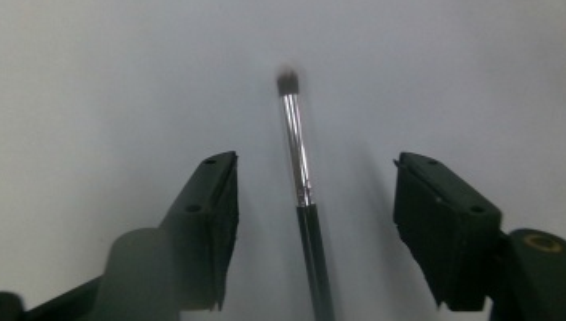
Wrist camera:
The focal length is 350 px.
<question>The unlabelled brush at (307,206) and the surface at (101,10): distance in centimeters?</question>
<answer>11.4</answer>
<question>Work out how far the surface at (169,44) is from the camera's viewpoint. Measure in centimeters.</question>
<answer>13.8</answer>
<question>camera to the unlabelled brush at (307,206) distance pls
Measure in centimeters.</question>
<answer>13.2</answer>
<question>How far from the camera would you say the surface at (316,238) is in centimeters?</question>
<answer>13.0</answer>
